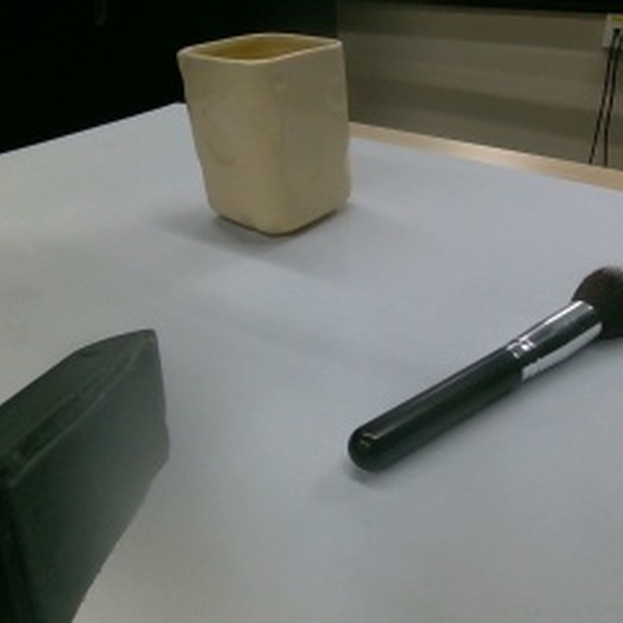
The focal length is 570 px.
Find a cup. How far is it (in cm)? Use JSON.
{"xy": [268, 133], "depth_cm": 32.5}
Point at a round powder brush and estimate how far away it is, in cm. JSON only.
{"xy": [499, 372], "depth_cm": 23.1}
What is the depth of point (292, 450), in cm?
21.8
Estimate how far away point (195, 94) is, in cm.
33.5
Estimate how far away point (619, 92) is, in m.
1.36
